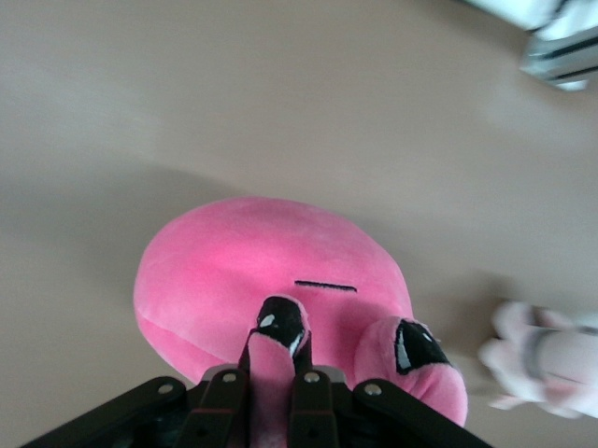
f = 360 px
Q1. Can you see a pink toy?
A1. yes

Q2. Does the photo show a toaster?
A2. no

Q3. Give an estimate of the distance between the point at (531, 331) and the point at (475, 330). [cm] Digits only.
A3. 6.5

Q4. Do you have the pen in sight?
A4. no

